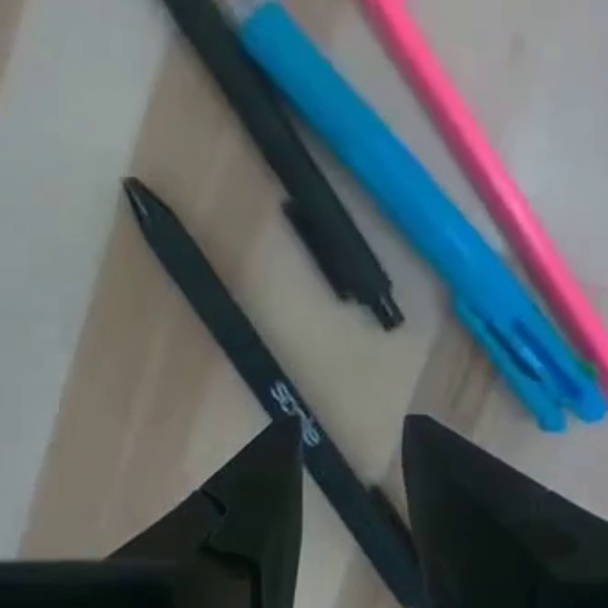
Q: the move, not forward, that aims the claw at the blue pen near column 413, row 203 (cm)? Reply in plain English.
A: 1.8 cm to the right and 3.4 cm up, then it's aligned.
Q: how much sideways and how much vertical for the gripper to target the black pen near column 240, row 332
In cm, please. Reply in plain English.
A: 2.5 cm to the left and 0.2 cm up should do it.
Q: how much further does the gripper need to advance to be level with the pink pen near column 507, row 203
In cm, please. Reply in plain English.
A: 6.1 cm forward.
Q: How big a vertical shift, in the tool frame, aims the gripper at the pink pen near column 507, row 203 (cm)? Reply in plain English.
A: About 3.4 cm up.
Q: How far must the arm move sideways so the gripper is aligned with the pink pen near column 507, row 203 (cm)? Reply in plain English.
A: It's 4.4 cm to the right.
